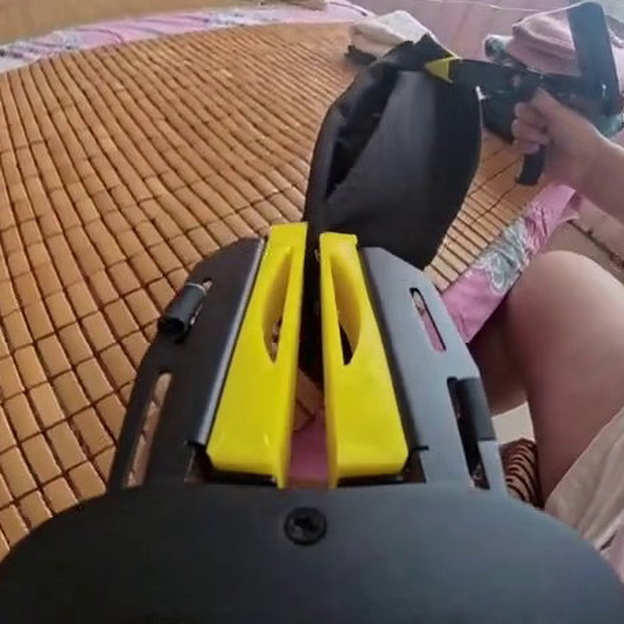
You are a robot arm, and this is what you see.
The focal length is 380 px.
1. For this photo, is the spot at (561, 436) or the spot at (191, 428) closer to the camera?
The spot at (191, 428) is nearer the lens.
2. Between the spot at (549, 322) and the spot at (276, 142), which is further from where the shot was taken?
The spot at (276, 142), by depth.
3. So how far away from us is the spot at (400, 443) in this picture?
Roughly 70 mm.
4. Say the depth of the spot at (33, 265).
Estimated at 382 mm.
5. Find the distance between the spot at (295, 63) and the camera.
About 812 mm.
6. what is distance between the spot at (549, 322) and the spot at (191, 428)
497 mm
